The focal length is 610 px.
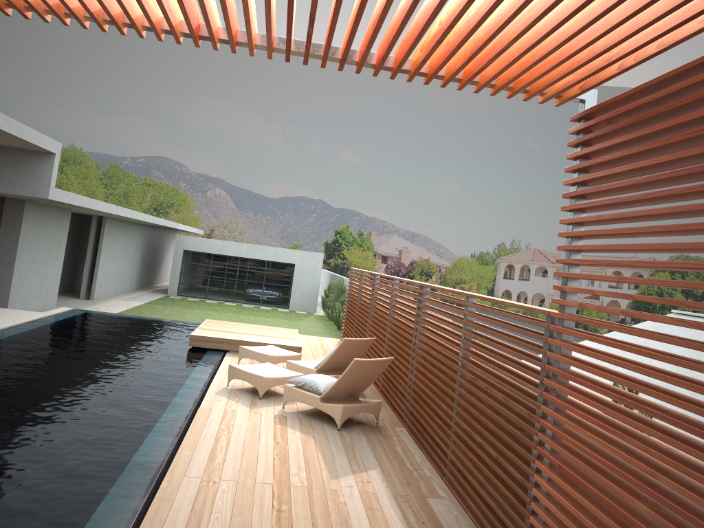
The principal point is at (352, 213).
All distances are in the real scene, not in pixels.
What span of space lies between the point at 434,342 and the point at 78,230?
20.3 metres

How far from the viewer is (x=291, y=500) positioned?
4701 mm

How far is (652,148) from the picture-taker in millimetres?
3063

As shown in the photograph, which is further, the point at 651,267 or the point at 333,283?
the point at 333,283

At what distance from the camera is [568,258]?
149 inches

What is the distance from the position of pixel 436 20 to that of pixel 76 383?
6446 mm

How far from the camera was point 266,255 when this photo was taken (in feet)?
92.3

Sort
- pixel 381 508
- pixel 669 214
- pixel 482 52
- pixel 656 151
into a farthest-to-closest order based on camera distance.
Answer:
pixel 381 508 > pixel 482 52 > pixel 656 151 > pixel 669 214

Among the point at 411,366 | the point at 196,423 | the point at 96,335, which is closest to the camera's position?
the point at 196,423

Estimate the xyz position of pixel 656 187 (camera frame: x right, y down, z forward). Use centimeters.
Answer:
(159, -13, 318)

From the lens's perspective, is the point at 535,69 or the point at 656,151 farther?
the point at 535,69

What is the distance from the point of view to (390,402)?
843cm

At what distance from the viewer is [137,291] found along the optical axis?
1068 inches

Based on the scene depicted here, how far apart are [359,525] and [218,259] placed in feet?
80.0

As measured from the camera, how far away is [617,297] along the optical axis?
3.18 meters

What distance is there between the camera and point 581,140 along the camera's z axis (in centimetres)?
382

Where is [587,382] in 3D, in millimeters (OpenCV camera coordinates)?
(1303, 939, 3363)

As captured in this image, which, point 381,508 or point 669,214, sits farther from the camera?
point 381,508

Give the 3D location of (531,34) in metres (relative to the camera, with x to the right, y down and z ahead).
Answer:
(0.91, -0.90, 3.07)

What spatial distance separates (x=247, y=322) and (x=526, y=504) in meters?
17.7

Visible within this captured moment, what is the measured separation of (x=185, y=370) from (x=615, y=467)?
23.2 ft

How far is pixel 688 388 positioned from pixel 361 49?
7.98 ft

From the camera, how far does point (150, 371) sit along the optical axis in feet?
28.1
